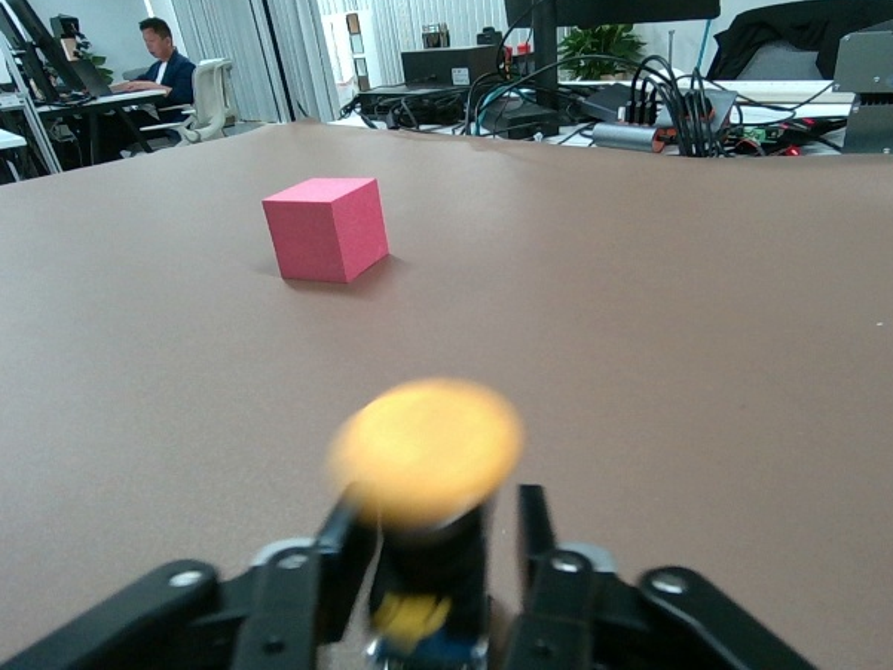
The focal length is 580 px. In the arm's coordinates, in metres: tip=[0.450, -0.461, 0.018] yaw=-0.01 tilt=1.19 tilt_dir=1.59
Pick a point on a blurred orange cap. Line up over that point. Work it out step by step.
Blurred orange cap: at (428, 434)
Spot straight below the gripper: (443, 537)
Offset right in the image ≈ 0.004 m
Offset up in the image ≈ -0.018 m (measured parallel to the ground, though from here the point appears above the landing spot)
Image right, in the arm's axes = (cos(yaw), sin(yaw)) = (cos(-0.01), sin(-0.01)) = (1.000, -0.010)
Image up, in the arm's axes = (-sin(yaw), cos(yaw)) = (0.010, 1.000)
Move = offset right * image right + offset up * image up = 0.004 * (1.000, -0.010) + (-0.018) * (0.010, 1.000) = (0.004, -0.018) m
New position = tip + move = (0.450, -0.461) + (0.004, -0.018) = (0.454, -0.479) m
Length of the move = sqrt(0.004^2 + (-0.018)^2) = 0.018 m
Lined up before the move (within 0.02 m)? 0.018 < 0.02, so yes
